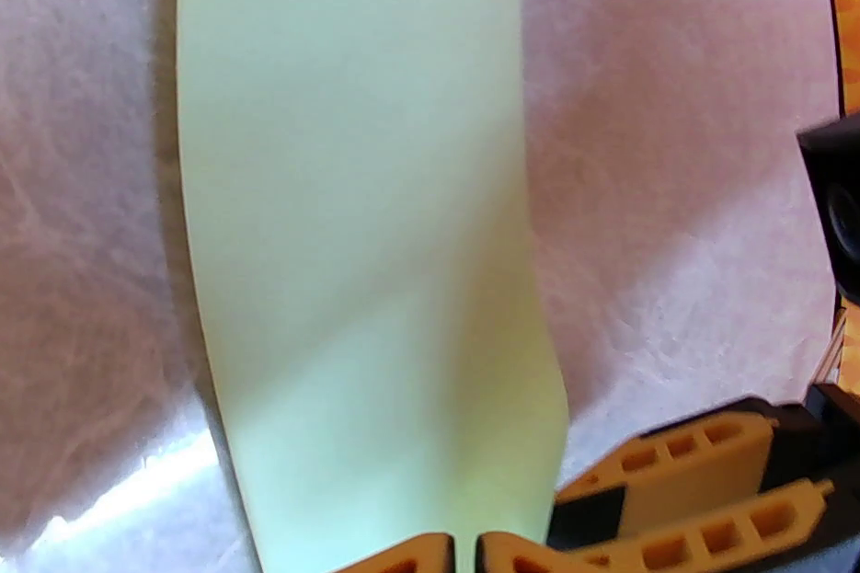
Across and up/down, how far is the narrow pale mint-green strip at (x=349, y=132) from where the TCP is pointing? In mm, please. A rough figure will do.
Left: 12 mm, then up: 43 mm
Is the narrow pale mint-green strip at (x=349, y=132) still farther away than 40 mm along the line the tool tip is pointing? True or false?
True
